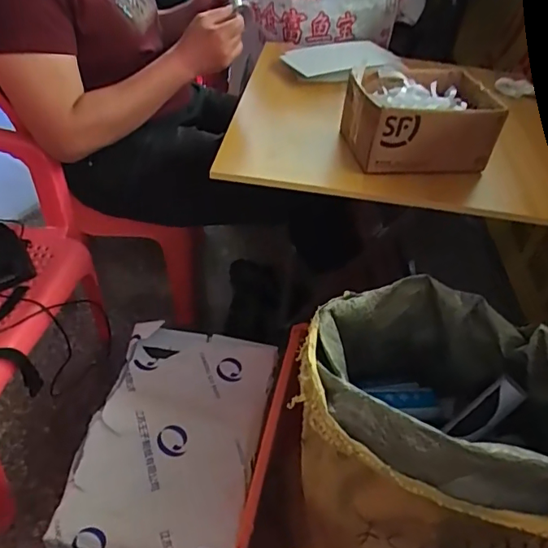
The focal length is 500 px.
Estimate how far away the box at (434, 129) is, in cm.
79.2
